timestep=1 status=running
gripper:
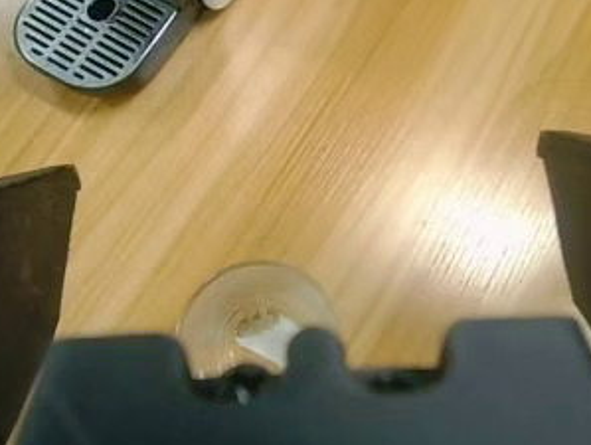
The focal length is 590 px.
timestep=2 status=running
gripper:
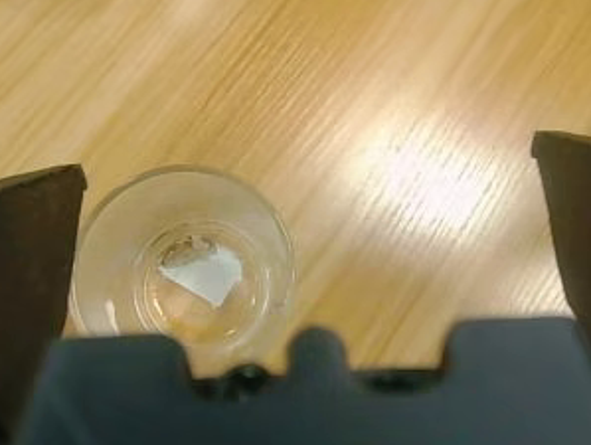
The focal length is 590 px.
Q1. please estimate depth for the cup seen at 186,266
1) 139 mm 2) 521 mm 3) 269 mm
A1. 3)

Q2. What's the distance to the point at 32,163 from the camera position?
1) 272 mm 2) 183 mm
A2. 1)

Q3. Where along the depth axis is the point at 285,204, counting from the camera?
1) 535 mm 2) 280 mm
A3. 2)

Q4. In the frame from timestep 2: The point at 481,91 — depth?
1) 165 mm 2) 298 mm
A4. 2)

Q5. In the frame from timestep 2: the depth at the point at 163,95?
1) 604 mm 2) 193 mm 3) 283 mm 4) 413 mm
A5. 3)

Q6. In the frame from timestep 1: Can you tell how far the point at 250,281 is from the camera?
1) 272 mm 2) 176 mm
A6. 1)

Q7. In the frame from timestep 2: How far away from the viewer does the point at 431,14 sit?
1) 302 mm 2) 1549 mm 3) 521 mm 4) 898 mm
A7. 1)

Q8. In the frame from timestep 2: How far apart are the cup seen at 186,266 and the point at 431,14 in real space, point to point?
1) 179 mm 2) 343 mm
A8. 1)

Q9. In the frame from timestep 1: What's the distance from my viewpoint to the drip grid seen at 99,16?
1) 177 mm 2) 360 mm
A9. 2)

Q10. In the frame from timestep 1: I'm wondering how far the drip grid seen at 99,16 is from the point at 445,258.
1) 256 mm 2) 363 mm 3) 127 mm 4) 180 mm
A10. 1)

